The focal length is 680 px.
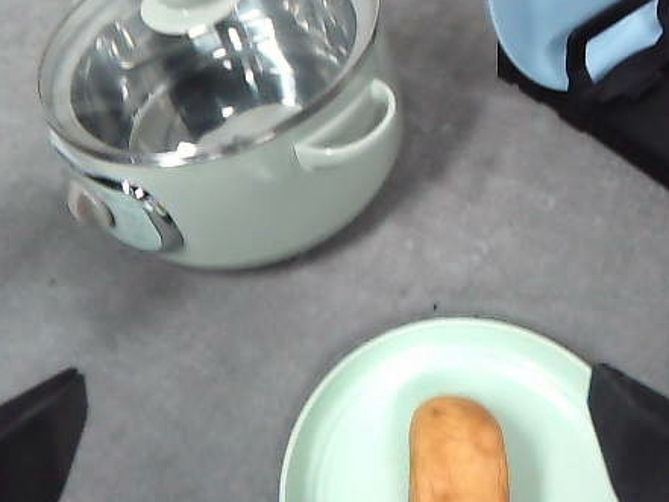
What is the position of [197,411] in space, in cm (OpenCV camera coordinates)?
(-9.0, 10.6, 45.7)

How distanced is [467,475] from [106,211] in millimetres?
277

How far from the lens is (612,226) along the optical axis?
0.477m

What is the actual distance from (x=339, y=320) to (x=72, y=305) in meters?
0.209

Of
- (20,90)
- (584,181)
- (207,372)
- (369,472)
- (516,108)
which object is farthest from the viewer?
(20,90)

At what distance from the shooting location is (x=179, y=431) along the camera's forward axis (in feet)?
1.482

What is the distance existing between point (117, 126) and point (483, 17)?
0.342 metres

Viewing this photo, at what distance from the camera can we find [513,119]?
0.550m

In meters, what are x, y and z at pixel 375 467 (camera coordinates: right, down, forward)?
(0.024, 0.127, 0.409)

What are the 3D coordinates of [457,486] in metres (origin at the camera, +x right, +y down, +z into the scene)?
(0.061, 0.117, 0.347)

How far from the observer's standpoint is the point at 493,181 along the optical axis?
1.701 ft

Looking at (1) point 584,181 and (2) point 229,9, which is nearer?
(2) point 229,9

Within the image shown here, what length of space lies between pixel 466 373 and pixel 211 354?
0.572 feet

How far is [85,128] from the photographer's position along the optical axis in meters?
0.463

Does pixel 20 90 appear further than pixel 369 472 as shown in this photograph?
Yes

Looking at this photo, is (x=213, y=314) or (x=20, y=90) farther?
(x=20, y=90)

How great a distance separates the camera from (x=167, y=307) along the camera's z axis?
50.8 centimetres

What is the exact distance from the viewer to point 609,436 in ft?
0.340

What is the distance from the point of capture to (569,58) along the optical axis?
1.632 ft

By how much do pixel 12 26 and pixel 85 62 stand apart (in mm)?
331

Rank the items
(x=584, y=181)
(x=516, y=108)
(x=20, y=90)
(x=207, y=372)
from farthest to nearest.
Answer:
(x=20, y=90) > (x=516, y=108) > (x=584, y=181) > (x=207, y=372)

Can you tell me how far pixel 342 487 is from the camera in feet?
1.331

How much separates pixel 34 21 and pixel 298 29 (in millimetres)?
383
